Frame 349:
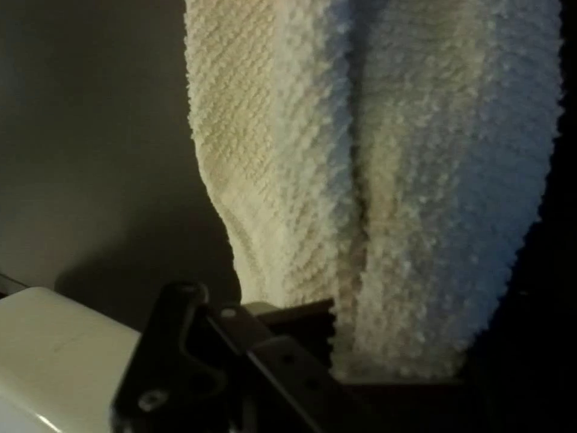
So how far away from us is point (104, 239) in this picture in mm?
293
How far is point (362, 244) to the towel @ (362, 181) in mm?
17
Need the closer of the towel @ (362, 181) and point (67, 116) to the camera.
towel @ (362, 181)
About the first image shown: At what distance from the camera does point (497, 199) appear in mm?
105
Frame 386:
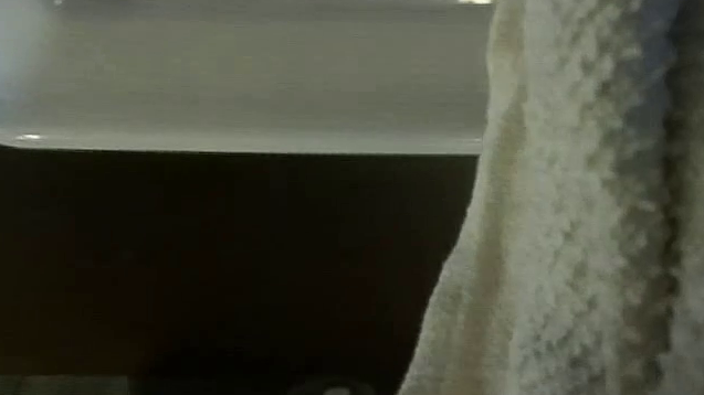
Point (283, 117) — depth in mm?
458
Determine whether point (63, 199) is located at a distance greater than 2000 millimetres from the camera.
No
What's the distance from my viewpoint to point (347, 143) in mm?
442
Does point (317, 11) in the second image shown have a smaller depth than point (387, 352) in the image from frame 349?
No
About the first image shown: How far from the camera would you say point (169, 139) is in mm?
227
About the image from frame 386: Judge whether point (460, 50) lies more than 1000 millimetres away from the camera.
No
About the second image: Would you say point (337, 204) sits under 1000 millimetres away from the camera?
Yes
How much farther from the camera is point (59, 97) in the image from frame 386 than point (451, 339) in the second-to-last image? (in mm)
387
